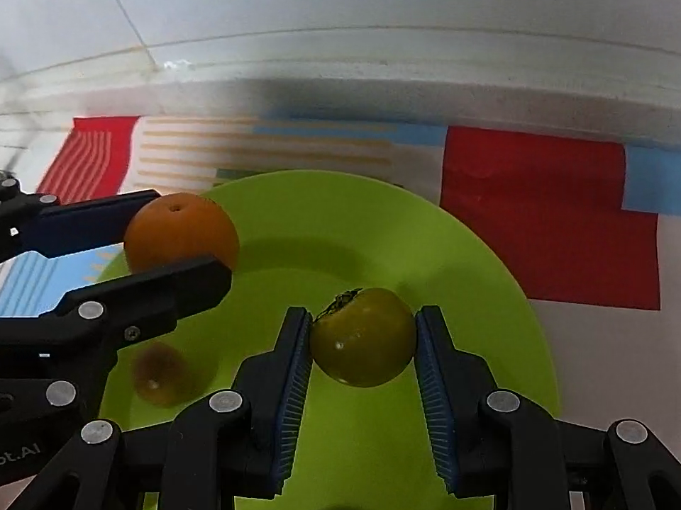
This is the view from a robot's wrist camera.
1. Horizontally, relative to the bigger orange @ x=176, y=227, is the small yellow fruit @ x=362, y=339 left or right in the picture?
right
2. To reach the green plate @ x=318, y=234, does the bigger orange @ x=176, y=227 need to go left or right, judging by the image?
right
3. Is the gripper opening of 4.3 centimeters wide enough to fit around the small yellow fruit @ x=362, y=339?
yes
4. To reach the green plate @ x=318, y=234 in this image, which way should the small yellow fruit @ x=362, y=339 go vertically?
up
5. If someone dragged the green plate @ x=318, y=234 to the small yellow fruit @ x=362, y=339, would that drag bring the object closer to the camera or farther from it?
closer
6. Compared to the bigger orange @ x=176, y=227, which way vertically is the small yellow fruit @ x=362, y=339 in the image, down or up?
down
